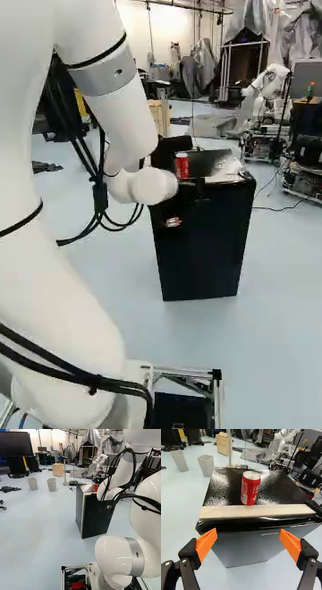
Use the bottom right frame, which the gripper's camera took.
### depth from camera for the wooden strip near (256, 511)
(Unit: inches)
About 11.2 inches.

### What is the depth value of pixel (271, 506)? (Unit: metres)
About 0.305 metres.

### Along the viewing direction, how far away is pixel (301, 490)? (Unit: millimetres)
About 404 millimetres.

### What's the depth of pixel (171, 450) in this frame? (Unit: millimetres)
About 3094 millimetres.

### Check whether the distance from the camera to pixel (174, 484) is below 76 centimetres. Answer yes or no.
No.

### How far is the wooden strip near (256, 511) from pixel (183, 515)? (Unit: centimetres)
About 128.7 centimetres.

